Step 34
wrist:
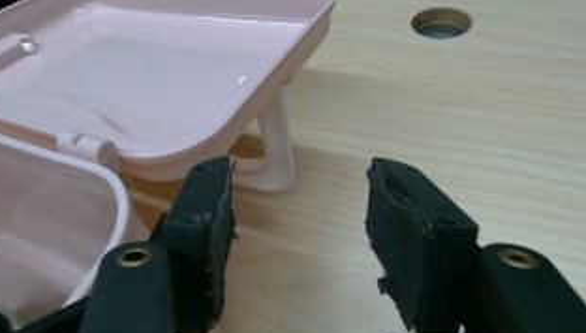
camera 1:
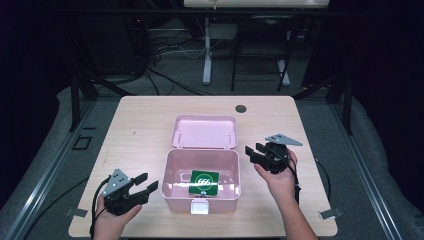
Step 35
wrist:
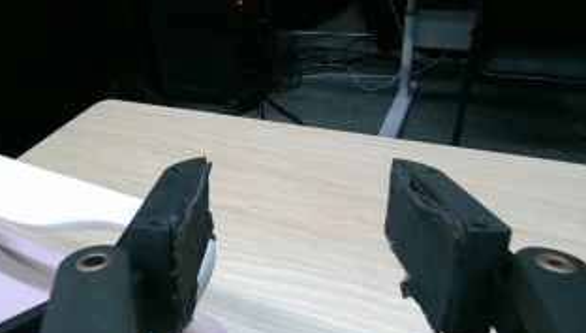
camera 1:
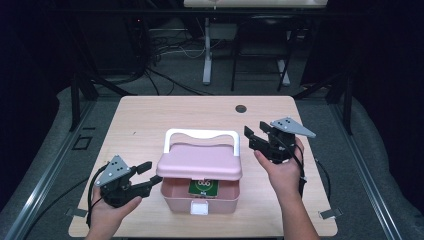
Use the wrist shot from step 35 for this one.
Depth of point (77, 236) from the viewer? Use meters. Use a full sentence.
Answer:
The depth of point (77, 236) is 0.431 m.
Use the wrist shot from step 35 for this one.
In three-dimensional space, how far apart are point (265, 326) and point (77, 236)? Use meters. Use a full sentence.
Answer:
The actual distance between point (265, 326) and point (77, 236) is close to 0.239 m.
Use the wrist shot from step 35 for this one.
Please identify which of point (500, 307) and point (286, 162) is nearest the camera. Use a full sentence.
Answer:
Measured from the camera, the closer of point (500, 307) and point (286, 162) is point (500, 307).
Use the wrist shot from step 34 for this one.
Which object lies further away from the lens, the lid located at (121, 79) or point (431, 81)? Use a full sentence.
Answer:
In terms of distance to the camera, between the lid located at (121, 79) and point (431, 81) the larger belongs to point (431, 81).
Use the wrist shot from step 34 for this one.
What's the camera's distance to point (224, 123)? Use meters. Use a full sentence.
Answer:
Point (224, 123) appears at a camera distance of 0.164 m.
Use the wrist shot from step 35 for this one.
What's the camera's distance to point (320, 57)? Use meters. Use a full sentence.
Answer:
Measured from the camera, point (320, 57) is 2.233 m away.
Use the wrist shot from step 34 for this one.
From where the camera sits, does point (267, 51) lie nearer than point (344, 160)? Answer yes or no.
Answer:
Yes
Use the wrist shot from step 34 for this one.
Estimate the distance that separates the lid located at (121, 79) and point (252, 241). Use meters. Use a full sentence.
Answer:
The direct distance between the lid located at (121, 79) and point (252, 241) works out to 0.123 m.
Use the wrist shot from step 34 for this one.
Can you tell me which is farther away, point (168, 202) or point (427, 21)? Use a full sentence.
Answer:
Of point (168, 202) and point (427, 21), the one sitting further away is point (427, 21).
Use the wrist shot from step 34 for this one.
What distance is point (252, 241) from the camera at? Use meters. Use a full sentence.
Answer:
The range from the camera to point (252, 241) is 0.248 m.
